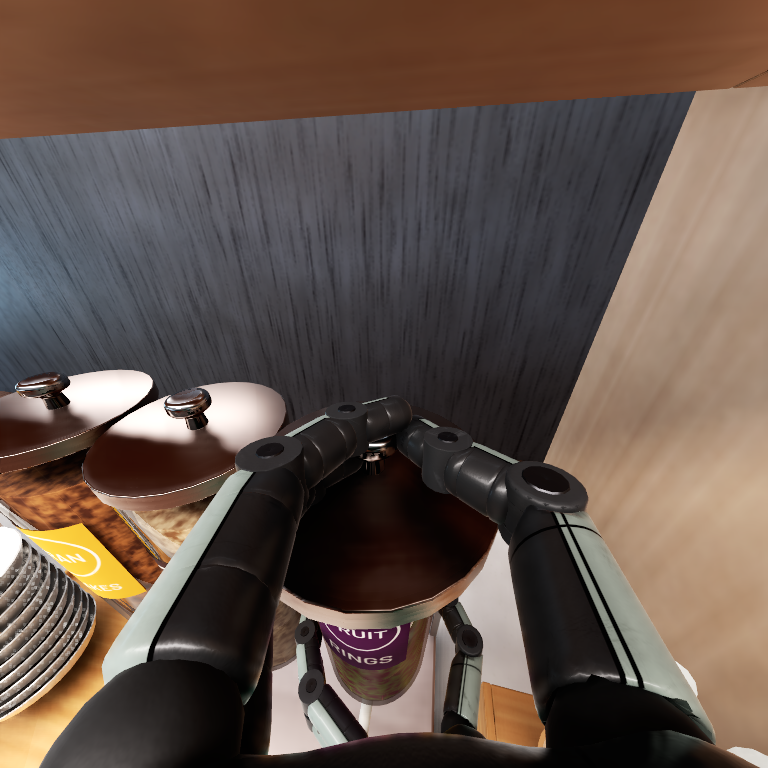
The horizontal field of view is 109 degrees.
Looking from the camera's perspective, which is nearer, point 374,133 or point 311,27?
point 311,27

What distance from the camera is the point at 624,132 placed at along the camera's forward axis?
1.137 meters

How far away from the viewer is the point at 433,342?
175.0cm

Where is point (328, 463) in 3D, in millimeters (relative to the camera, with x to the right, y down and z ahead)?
(-17, 24, 84)

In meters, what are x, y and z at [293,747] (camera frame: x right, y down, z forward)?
(-0.121, 0.486, 0.364)

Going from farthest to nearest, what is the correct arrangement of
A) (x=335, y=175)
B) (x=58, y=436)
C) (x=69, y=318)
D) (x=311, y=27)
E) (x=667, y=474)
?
(x=69, y=318)
(x=335, y=175)
(x=667, y=474)
(x=58, y=436)
(x=311, y=27)

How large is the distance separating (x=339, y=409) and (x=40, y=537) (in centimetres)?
28.2

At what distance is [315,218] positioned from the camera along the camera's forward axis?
152.2 cm

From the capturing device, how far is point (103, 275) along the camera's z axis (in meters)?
1.974

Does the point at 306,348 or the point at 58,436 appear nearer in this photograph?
the point at 58,436

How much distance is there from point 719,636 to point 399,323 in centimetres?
161.8

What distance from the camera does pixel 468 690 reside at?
18.9cm

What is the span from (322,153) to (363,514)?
1771 millimetres

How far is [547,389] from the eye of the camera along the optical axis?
5.777 feet

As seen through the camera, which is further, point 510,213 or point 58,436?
point 510,213

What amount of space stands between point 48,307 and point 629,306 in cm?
363.6

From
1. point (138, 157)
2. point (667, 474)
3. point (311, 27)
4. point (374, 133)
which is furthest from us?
point (138, 157)

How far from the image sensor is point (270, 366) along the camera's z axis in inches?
82.47

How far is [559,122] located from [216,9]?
1603mm

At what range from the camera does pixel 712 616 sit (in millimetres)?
255

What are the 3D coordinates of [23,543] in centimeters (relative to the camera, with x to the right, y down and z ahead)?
(-50.8, 22.5, 38.4)

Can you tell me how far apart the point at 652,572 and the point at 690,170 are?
1.573 feet

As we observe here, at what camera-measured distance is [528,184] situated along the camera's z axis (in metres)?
1.277
